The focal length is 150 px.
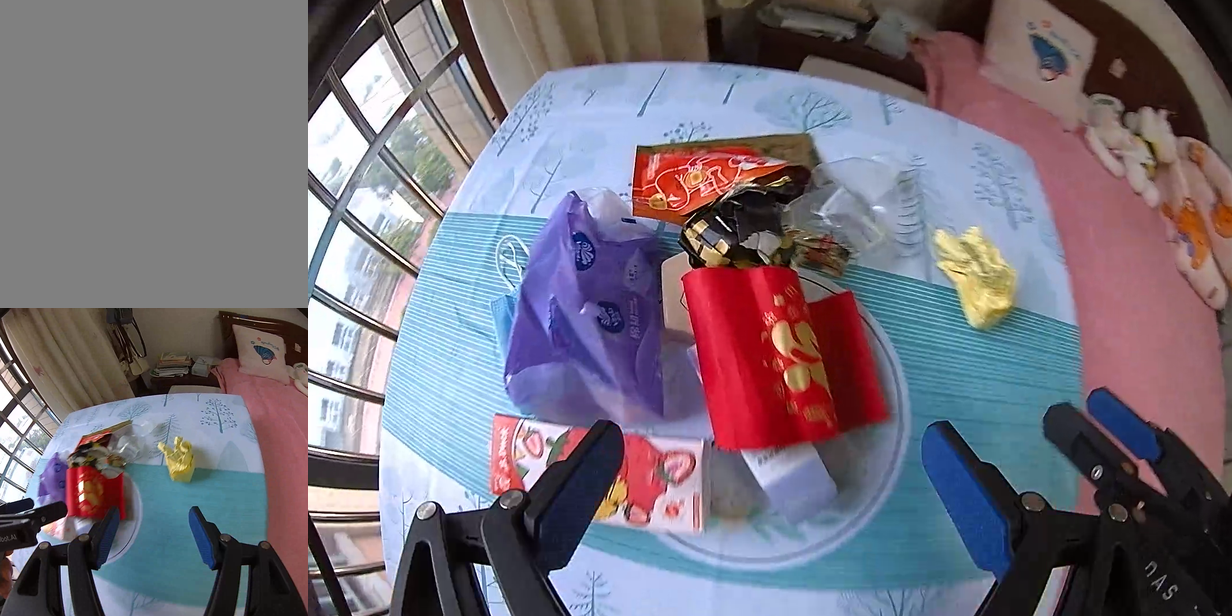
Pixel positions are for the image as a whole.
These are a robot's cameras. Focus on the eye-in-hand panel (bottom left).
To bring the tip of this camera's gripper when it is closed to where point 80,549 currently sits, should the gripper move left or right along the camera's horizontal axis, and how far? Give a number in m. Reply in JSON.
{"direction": "left", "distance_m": 0.042}

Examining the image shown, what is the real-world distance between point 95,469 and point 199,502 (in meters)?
0.188

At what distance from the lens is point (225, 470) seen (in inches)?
9.03

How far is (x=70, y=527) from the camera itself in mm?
213

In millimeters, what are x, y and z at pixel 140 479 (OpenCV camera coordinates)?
(-24, 31, 263)

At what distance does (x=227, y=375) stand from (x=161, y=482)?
800 millimetres

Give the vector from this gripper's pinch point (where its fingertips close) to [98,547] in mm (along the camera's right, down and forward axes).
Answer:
(-33, 4, -58)

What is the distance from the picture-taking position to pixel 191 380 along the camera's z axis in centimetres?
78.5

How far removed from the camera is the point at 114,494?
243 millimetres

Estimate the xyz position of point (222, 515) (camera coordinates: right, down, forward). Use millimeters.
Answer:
(105, 80, 191)

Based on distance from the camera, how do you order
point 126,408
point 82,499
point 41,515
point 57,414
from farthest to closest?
point 57,414 > point 126,408 > point 82,499 > point 41,515

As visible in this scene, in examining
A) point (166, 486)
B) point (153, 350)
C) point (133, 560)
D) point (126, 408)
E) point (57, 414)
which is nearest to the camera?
point (133, 560)

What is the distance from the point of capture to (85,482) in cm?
22.2

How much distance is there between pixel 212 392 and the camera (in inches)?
28.82

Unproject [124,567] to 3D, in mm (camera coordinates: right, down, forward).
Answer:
(-47, 165, 182)

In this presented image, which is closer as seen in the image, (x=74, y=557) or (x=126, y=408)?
(x=74, y=557)

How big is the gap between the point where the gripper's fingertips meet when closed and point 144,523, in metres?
0.106

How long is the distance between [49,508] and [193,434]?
0.905ft

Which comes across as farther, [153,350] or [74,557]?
[153,350]

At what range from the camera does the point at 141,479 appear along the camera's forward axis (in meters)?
0.263

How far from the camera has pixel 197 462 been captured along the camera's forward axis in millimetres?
251

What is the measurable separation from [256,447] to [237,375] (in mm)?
659

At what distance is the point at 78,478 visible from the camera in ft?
0.742

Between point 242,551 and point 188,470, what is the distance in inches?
6.21

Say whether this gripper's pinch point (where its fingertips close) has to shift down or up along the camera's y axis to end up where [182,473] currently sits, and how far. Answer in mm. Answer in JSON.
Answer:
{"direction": "up", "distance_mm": 27}

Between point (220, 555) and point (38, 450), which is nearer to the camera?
point (220, 555)

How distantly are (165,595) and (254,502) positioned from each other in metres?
0.197
